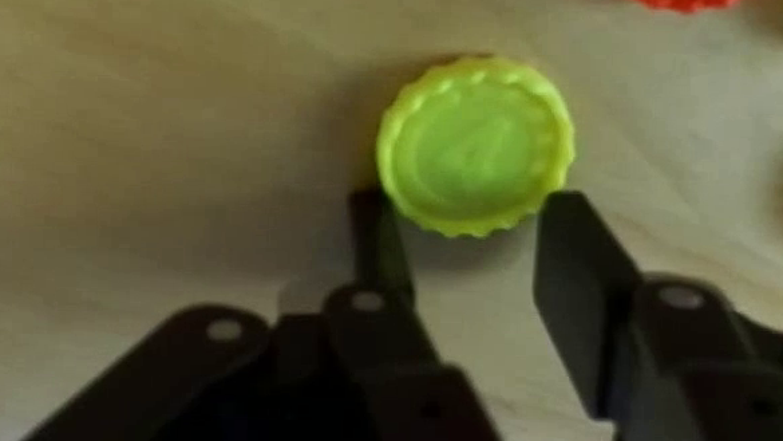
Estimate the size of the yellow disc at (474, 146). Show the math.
True span ≈ 3.3 cm
Edge pixels: (375, 146), (574, 146)
Apparent span = 574 − 375 = 199 px
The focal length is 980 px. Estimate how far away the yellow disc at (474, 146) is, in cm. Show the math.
Distance = focal length × true span / apparent span = 980 × 3.3 / 199 = 16.3 cm
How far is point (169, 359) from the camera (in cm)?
11.4
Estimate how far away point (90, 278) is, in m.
0.175
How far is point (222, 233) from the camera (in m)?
0.172
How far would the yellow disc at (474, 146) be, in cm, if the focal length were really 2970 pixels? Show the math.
Distance = focal length × true span / apparent span = 2970 × 3.3 / 199 = 49.3 cm
